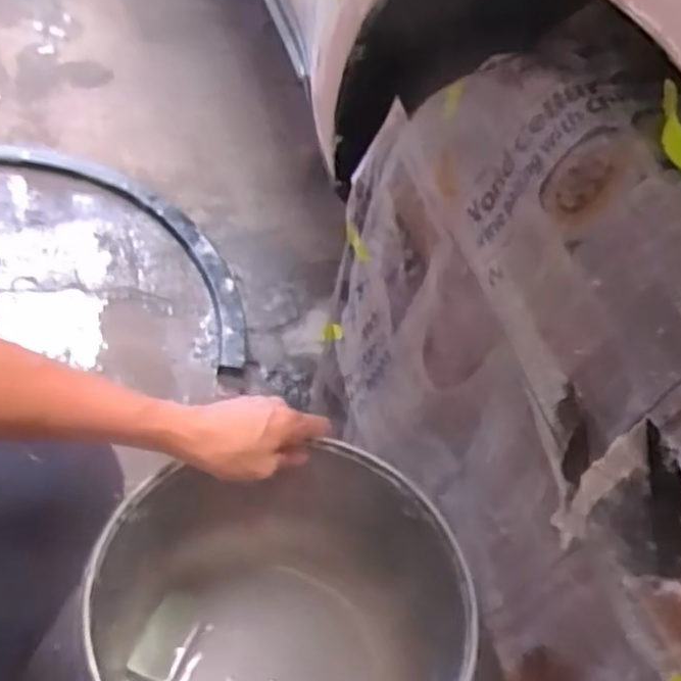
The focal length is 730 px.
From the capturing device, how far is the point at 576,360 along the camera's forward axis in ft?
1.612

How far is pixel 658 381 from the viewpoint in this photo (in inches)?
16.48

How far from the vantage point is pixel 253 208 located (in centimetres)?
136.8

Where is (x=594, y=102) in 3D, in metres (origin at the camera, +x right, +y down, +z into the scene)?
(0.161, -0.150, 0.486)

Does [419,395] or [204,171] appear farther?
[204,171]

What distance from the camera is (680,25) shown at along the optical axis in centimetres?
34.3

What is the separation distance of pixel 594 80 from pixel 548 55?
0.242ft

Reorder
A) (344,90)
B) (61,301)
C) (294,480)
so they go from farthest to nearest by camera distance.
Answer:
(61,301) > (344,90) > (294,480)

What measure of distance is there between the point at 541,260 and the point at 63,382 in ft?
1.132

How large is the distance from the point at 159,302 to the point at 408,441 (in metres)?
0.616

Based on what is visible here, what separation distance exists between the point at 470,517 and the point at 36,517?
39.6 cm

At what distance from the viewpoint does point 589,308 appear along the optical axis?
472mm

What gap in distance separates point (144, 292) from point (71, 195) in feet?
0.841

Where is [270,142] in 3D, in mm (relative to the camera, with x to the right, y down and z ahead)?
(-146, -405, 1527)

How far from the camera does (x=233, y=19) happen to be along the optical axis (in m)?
1.778

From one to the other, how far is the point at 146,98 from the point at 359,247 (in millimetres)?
945

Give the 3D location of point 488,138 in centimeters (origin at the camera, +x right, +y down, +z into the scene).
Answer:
(10.9, -14.8, 55.9)

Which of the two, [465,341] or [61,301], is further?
[61,301]

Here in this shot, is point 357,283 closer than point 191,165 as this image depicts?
Yes

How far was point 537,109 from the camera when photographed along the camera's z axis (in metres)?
0.514

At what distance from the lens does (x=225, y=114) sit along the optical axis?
61.21 inches

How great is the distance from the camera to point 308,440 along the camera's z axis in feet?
2.144

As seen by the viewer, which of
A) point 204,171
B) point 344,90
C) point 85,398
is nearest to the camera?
point 85,398
